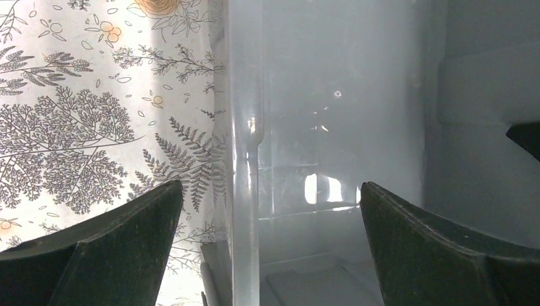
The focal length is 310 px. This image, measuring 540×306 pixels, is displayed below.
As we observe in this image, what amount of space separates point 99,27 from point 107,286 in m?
0.246

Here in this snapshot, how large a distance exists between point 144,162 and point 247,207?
0.578 feet

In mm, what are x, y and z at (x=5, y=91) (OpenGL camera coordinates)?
(-208, 49, -247)

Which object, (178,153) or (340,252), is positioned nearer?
(178,153)

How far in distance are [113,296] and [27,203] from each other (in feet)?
0.756

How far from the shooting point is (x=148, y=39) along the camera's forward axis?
27.3 centimetres

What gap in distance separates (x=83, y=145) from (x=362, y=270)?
29.1cm

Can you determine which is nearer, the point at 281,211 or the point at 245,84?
the point at 245,84

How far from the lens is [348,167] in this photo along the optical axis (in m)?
0.348

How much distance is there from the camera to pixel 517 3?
0.276m

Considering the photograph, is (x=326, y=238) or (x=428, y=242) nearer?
(x=428, y=242)

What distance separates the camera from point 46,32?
251 mm

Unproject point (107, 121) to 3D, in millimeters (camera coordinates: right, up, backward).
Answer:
(-140, 28, -271)

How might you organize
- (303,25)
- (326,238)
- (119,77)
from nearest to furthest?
(119,77), (303,25), (326,238)

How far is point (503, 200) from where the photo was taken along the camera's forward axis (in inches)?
11.71

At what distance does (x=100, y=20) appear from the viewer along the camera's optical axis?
0.856 ft

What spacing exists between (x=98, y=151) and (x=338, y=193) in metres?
0.242

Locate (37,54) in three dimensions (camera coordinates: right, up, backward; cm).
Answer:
(-18.6, 7.9, -25.0)

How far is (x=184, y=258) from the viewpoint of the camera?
30.3cm

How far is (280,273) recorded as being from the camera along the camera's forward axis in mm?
323

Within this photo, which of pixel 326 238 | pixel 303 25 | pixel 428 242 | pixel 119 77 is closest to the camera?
pixel 428 242

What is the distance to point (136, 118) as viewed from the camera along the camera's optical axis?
0.277 meters

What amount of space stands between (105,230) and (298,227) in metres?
0.267
